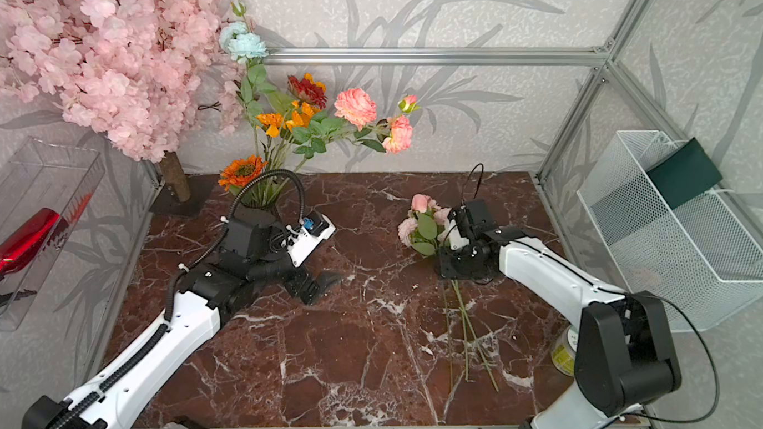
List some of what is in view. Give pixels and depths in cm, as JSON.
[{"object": "dark green card", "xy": [687, 172], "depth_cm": 73.3}, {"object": "pink cherry blossom tree", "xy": [147, 71], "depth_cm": 80.9}]
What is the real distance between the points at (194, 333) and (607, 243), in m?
0.797
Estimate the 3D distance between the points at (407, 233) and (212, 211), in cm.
54.3
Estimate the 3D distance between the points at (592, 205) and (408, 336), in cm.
49.6
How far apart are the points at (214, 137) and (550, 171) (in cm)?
100.0
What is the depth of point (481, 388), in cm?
84.0
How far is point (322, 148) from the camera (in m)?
0.791
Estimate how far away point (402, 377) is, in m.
0.859
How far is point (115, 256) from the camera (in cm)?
107.3
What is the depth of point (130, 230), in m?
1.149
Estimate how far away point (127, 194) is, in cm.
113.9
